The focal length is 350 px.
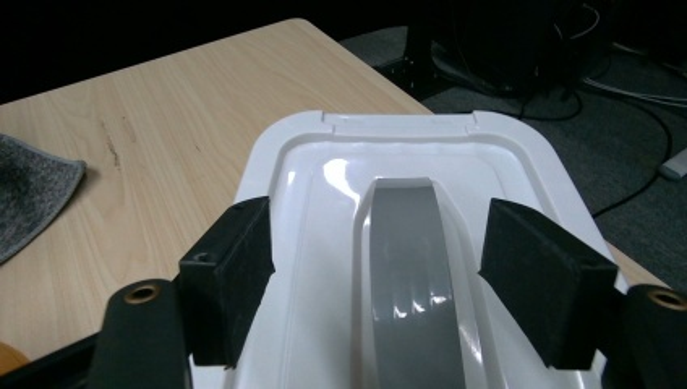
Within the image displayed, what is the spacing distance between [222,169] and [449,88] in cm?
146.3

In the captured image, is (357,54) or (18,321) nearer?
(18,321)

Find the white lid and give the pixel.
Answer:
(303, 158)

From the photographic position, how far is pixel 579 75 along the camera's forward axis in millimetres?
1546

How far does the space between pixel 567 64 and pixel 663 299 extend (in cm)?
183.2

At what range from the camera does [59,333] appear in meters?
0.265

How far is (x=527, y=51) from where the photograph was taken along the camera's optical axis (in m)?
1.407

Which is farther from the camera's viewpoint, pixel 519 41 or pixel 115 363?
pixel 519 41

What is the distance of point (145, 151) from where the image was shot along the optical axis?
1.281ft

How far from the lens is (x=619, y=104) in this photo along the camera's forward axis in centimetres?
152.1

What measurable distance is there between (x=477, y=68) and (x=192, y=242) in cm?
155.6

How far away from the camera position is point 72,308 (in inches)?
10.89

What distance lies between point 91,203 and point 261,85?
0.243 meters

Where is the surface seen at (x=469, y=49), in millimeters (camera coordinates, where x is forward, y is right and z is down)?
(1510, 541, -624)

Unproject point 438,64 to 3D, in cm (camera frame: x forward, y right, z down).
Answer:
(160.0, 43.2, -59.3)

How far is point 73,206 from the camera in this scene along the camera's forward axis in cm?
34.2

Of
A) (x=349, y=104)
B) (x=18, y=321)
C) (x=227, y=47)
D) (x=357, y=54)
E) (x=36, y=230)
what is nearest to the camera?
(x=18, y=321)

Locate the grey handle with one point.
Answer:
(404, 268)

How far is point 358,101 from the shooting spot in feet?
1.460
